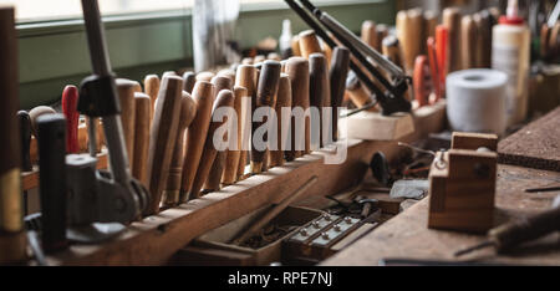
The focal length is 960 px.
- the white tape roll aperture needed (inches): 3.8
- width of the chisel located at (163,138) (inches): 1.1
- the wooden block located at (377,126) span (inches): 4.0
